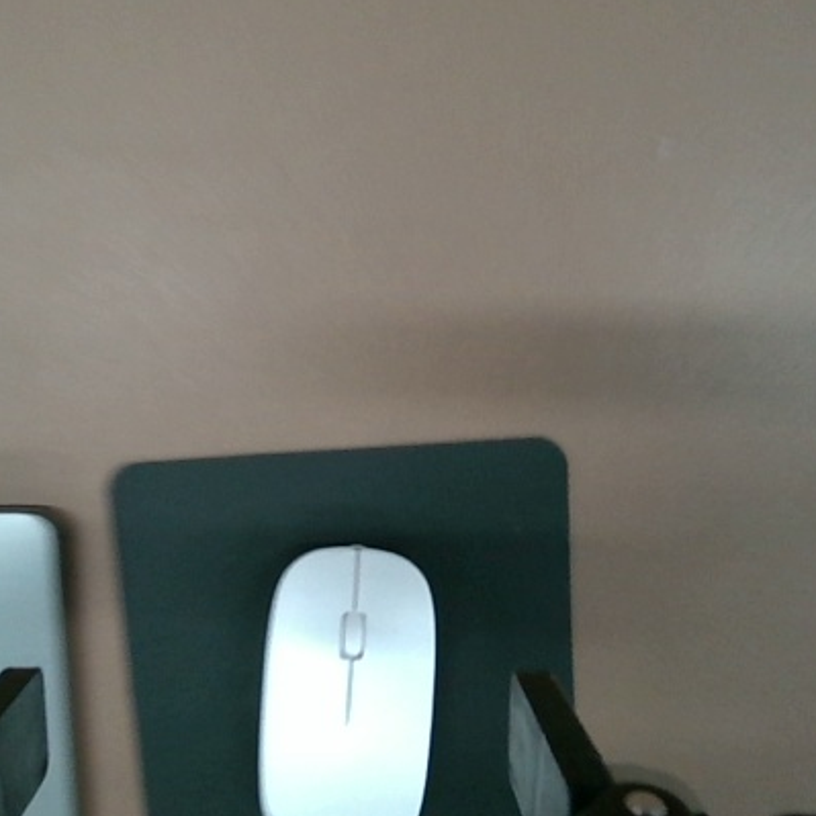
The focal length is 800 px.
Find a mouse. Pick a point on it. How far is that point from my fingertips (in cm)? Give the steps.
Where the fingertips would meet: at (277, 713), depth ≈ 16.4 cm
Mouse: at (346, 716), depth ≈ 26.8 cm
Forward = object depth - fingertip depth = 26.8 - 16.4 = 10.4 cm
Right of the fingertips ≈ 1.7 cm
Down from the fingertips ≈ 4.0 cm
Distance = sqrt(forward^2 + right^2 + down^2) = sqrt(10.4^2 + 1.7^2 + 4.0^2) = 11.3 cm
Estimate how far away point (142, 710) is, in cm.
29.3
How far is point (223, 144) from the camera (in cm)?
26.9
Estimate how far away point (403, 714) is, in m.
0.27
